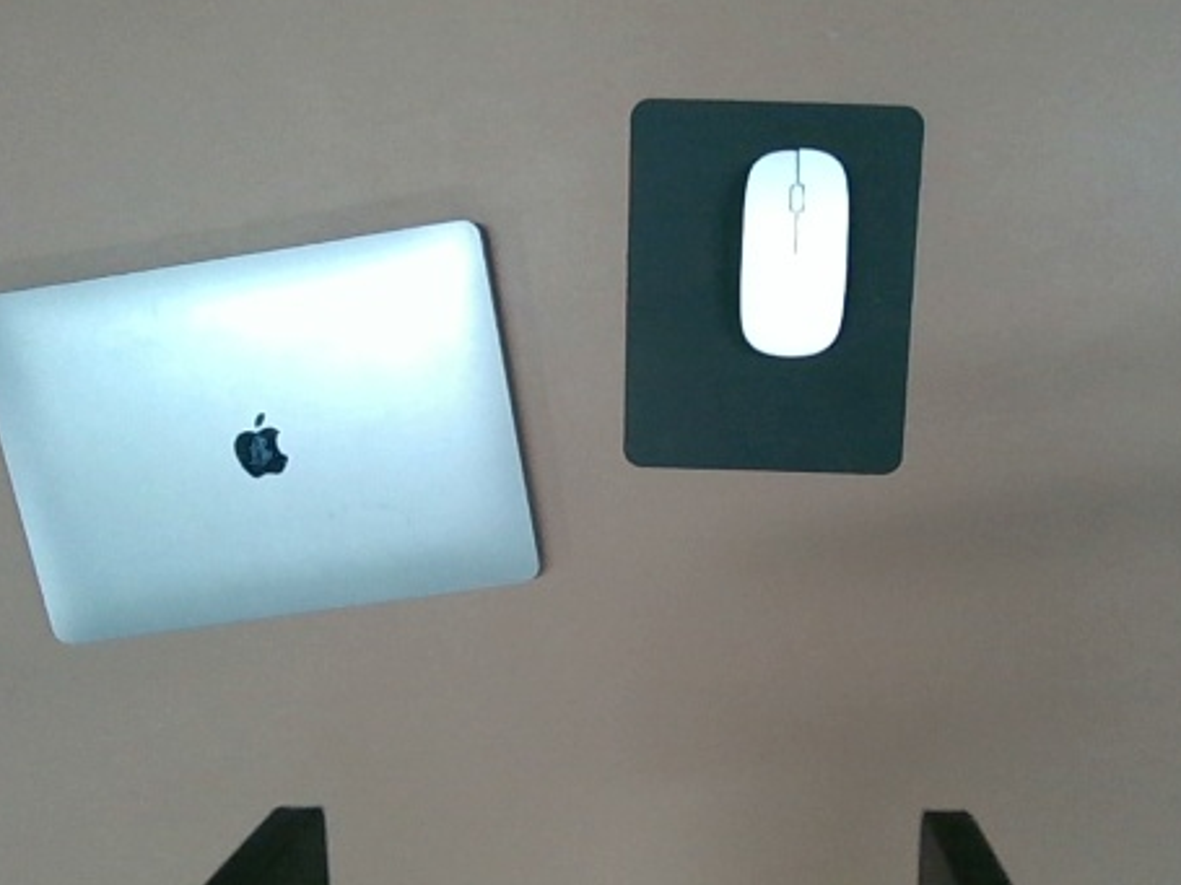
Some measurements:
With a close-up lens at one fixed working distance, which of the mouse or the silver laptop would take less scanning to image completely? the mouse
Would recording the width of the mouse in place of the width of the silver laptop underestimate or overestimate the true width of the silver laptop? underestimate
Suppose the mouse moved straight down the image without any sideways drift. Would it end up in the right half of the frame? yes
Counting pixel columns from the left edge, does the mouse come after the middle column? yes
